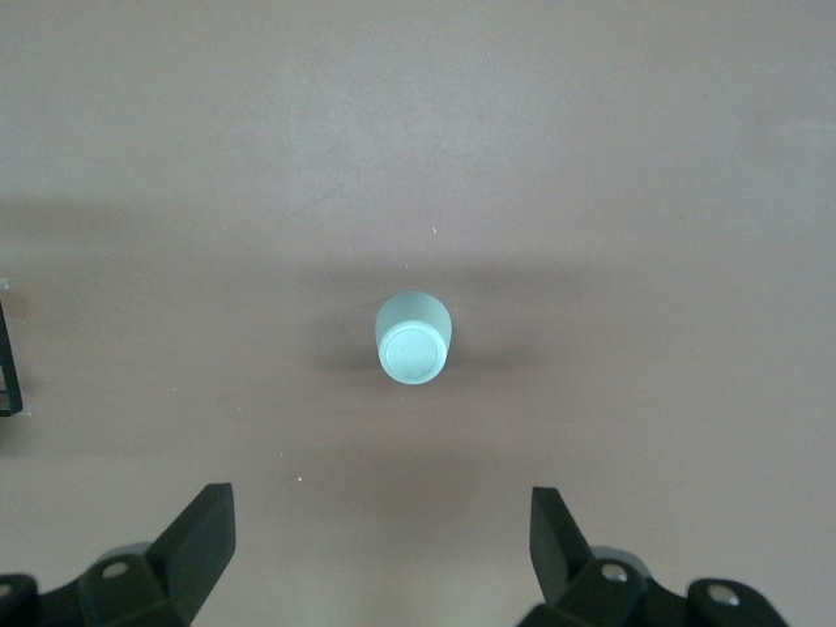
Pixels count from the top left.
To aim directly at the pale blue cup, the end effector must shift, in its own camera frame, up.
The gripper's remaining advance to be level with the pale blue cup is 25.5cm.
